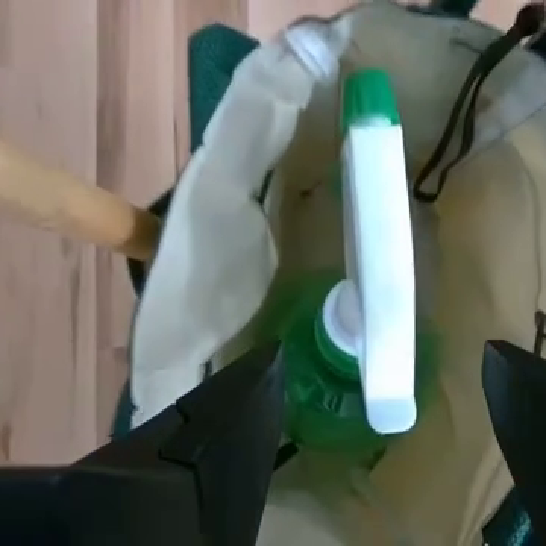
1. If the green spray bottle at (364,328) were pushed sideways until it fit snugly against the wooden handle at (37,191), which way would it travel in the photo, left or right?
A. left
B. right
A
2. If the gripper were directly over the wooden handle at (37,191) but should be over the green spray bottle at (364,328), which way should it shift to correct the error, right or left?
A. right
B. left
A
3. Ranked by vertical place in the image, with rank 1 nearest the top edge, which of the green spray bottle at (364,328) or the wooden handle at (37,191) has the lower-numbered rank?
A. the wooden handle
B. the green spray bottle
A
